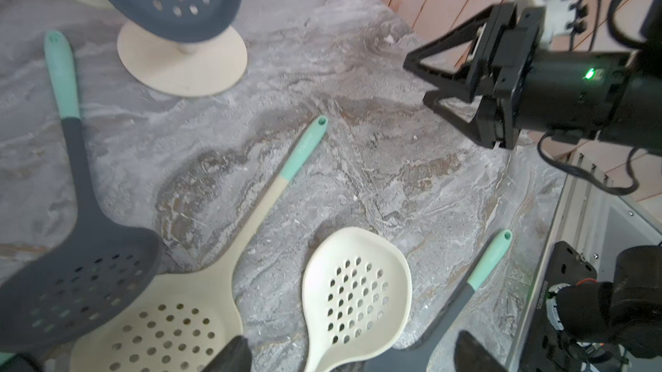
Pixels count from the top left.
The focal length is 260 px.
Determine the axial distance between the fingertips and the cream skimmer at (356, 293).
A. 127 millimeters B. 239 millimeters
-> A. 127 millimeters
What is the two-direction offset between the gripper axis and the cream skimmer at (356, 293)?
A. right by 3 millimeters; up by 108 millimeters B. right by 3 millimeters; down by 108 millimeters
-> B. right by 3 millimeters; down by 108 millimeters
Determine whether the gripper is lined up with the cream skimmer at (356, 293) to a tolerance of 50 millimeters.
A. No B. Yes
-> A. No
